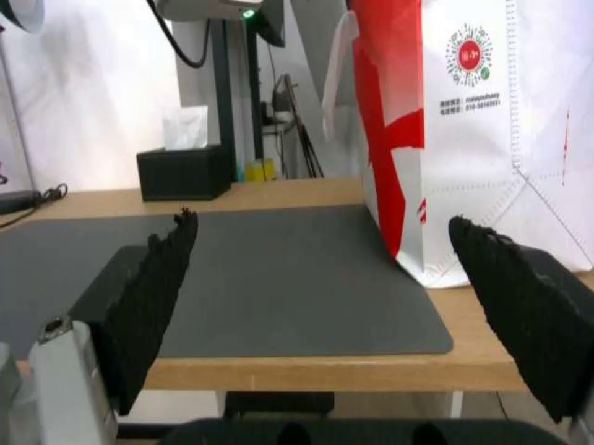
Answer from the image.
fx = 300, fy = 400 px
<question>How far away from the viewer does the mat located at (279, 278) sit?
(a) 413 mm (b) 797 mm (c) 111 mm (d) 214 mm</question>
<answer>(a) 413 mm</answer>
<question>How much farther away does point (53, 151) sit than the bag located at (494, 124)?
(a) 336 mm (b) 175 mm (c) 646 mm</question>
<answer>(c) 646 mm</answer>
<question>From this vantage point, how far off is point (18, 160)?
(a) 1994 mm (b) 959 mm</question>
<answer>(b) 959 mm</answer>
<question>In the actual world, the mat located at (279, 278) is how far from the bag located at (494, 124)?
(a) 289 mm (b) 98 mm (c) 201 mm (d) 140 mm</question>
<answer>(a) 289 mm</answer>
<question>depth of point (200, 315)
(a) 209 mm (b) 599 mm (c) 354 mm (d) 1015 mm</question>
<answer>(c) 354 mm</answer>
<question>Give me the direct distance from point (280, 337) to point (18, 160).
(a) 1118 mm (b) 540 mm</question>
<answer>(a) 1118 mm</answer>
<question>What's nearer the camera in this picture, point (228, 162) or point (445, 164)?
(a) point (228, 162) (b) point (445, 164)</question>
<answer>(b) point (445, 164)</answer>
<question>Does point (280, 337) lie beyond 600 mm of the camera?
(a) No (b) Yes</question>
<answer>(a) No</answer>
